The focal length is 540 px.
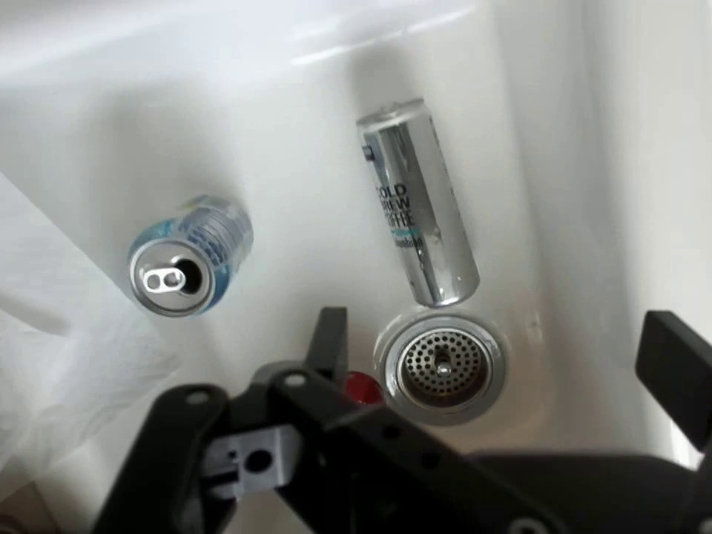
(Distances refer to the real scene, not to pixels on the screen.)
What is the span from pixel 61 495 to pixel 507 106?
390 mm

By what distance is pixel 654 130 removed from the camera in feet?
0.820

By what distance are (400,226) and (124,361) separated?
20.9 cm

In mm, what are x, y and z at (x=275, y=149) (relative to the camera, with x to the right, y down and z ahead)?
(-62, -91, 427)

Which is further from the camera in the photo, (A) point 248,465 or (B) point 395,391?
(B) point 395,391

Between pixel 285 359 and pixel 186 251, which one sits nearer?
pixel 186 251

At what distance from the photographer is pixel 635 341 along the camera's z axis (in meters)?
0.293

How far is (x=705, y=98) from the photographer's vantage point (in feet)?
0.801

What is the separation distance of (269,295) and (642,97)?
1.072 ft

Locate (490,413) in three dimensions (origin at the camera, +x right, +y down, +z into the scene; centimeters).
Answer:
(12.9, 14.0, 51.2)

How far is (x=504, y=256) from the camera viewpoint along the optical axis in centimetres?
45.5

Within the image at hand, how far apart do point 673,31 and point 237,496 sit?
25.7 centimetres

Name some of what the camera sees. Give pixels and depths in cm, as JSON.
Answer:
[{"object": "paper towel", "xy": [1, 297], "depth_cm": 28.4}, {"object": "silver can", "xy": [422, 208], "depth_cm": 40.3}, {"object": "blue can", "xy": [189, 255], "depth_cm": 35.1}]

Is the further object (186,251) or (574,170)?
(186,251)

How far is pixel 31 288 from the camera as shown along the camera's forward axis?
0.933ft

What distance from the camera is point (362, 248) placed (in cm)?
45.5

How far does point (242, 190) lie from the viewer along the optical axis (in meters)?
0.439

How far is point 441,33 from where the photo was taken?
0.392 meters
